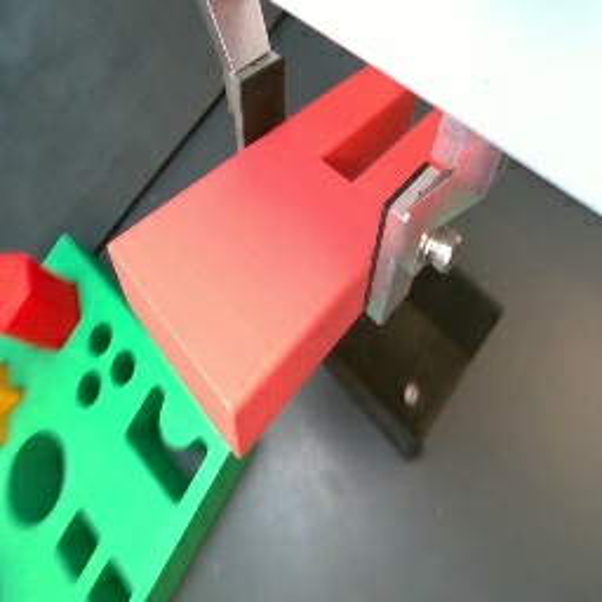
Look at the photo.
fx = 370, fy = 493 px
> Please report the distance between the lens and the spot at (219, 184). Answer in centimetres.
around 14.3 cm
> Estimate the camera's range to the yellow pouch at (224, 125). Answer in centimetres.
not in this picture
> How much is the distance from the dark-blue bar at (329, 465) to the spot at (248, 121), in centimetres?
not in view
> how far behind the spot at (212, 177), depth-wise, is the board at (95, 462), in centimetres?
around 13.7 cm
